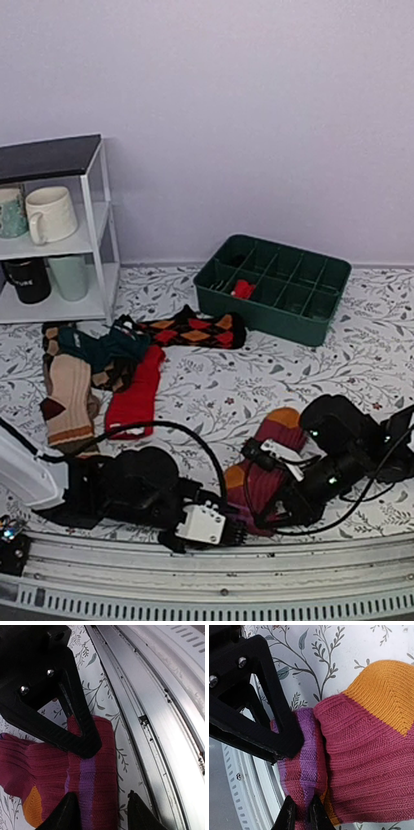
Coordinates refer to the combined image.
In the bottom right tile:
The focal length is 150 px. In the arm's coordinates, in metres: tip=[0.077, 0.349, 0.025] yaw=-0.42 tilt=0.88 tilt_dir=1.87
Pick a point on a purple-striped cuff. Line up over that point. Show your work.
Purple-striped cuff: pixel (309, 753)
Where the gripper would land: (316, 795)
Error right in the image ≈ 0.010 m, ignoring height (the point only appears left of the landing spot because of the viewpoint)
Error up in the image ≈ 0.034 m
Image right, in the arm's axes = (cos(yaw), sin(yaw)) = (cos(-0.42), sin(-0.42)) = (0.913, -0.408)
Image up, in the arm's axes = (-sin(yaw), cos(yaw)) = (0.408, 0.913)
Move = error right × image right + error up × image up = 0.010 × (0.913, -0.408) + 0.034 × (0.408, 0.913) = (0.023, 0.027) m
New position = tip + move = (0.077, 0.349) + (0.023, 0.027) = (0.100, 0.376) m
Length of the move = √(0.023² + 0.027²) = 0.035 m
Lined up to begin with (within 0.02 m)? 0.035 ≥ 0.02, so no
